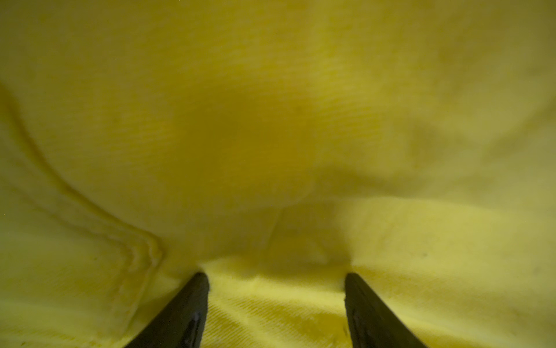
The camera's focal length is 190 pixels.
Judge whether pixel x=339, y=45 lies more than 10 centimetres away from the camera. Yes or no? no
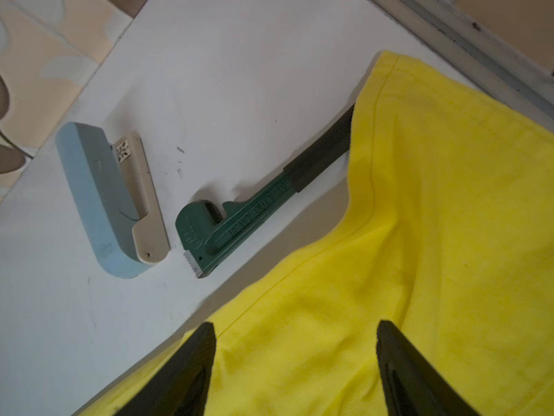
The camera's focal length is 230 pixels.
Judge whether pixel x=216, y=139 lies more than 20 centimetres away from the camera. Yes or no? yes
